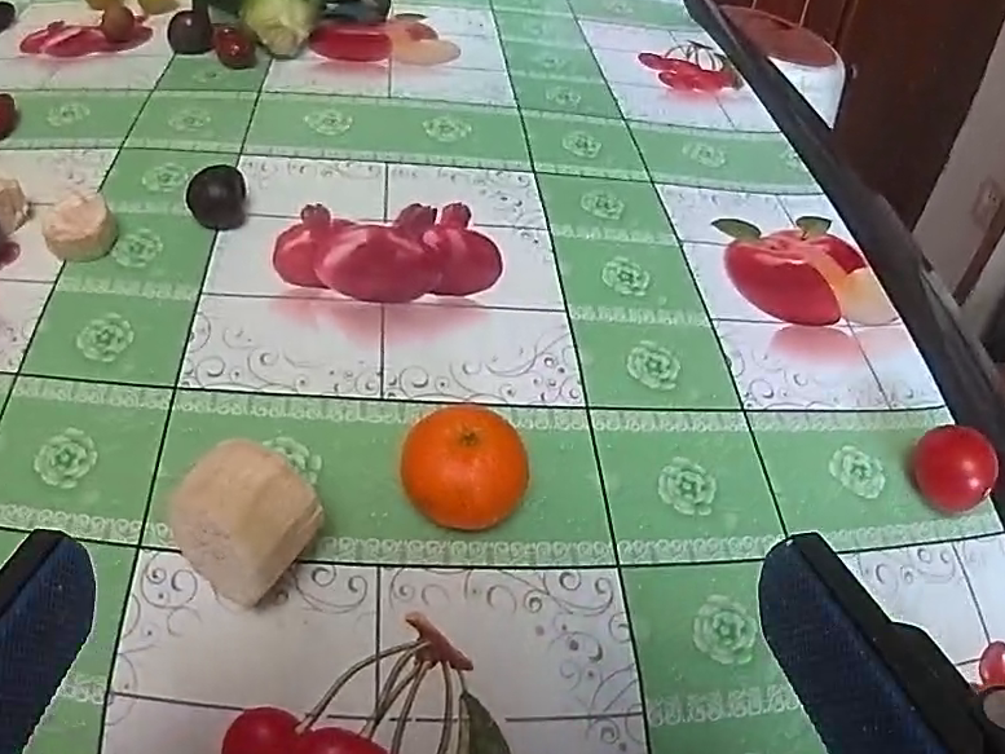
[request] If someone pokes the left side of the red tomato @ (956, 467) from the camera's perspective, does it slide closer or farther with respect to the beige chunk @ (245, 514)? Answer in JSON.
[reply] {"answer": "farther"}
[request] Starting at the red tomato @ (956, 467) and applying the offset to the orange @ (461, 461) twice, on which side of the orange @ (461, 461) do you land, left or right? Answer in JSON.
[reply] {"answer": "left"}
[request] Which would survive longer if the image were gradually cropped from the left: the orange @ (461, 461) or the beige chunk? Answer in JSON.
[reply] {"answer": "the orange"}
